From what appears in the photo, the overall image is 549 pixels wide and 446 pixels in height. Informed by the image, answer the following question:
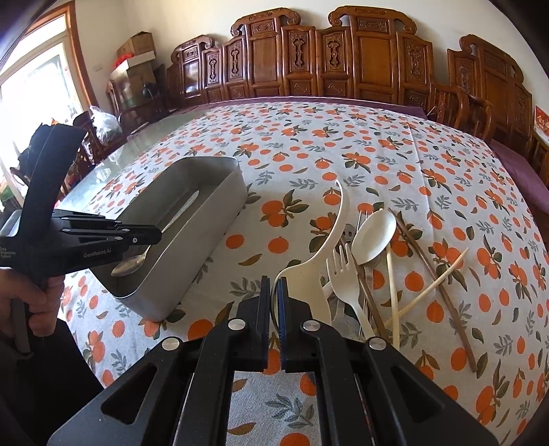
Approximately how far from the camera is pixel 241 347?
0.069 m

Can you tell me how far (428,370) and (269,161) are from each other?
0.348 meters

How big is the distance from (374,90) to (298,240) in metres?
1.184

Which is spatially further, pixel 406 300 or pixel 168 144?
pixel 168 144

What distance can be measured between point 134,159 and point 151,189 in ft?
1.288

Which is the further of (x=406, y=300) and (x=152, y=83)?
(x=152, y=83)

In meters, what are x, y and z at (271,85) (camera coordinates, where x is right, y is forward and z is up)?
(-0.010, 1.150, 0.958)

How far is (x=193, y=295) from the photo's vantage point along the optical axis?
190 millimetres

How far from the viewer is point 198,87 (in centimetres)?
137.7

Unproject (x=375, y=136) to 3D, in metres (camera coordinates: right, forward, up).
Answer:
(0.209, 0.366, 0.196)

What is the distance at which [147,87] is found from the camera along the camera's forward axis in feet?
4.121

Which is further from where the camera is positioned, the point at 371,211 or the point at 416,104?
the point at 416,104

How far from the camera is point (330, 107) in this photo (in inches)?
20.57

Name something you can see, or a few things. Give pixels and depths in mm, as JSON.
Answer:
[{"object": "white ladle spoon", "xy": [319, 254], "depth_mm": 150}, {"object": "tray", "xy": [220, 206], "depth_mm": 219}, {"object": "metal spoon", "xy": [132, 264], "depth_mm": 192}, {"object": "white fork", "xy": [347, 278], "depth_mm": 169}]

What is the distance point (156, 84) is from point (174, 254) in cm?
205.0

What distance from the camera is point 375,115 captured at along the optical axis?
0.459m

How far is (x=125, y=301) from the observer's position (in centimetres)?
13.7

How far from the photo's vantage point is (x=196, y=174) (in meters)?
0.299
